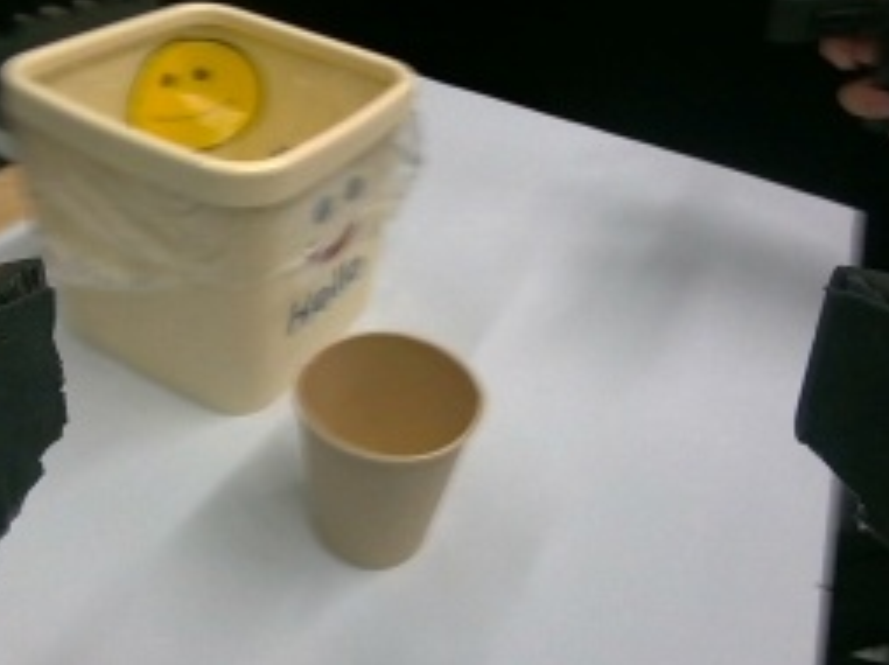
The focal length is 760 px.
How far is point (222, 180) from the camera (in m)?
0.300
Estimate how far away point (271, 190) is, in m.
0.307
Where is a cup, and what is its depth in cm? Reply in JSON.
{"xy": [390, 404], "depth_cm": 34.5}
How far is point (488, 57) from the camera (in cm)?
101.9
